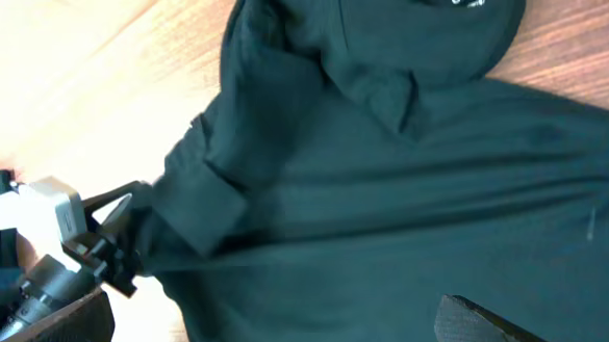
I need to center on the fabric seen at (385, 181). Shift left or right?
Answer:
right
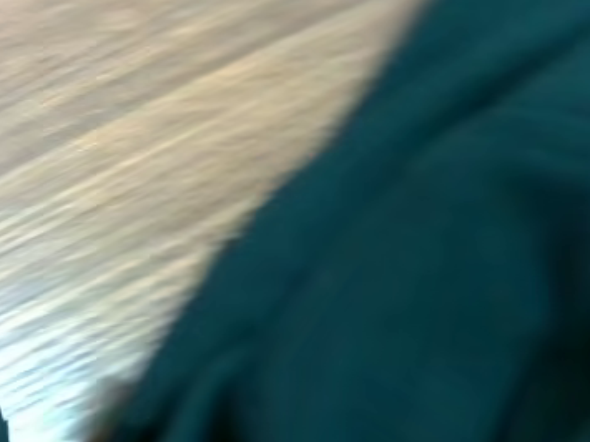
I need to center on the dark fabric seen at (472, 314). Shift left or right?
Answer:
right
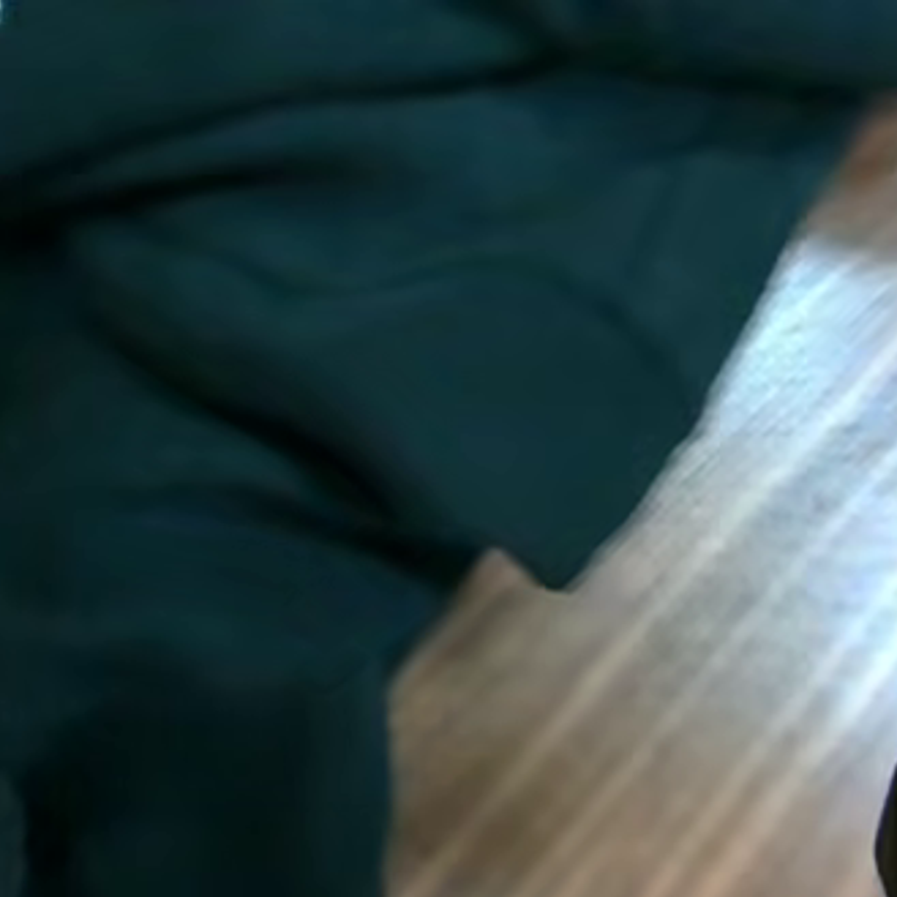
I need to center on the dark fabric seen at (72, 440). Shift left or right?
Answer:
left
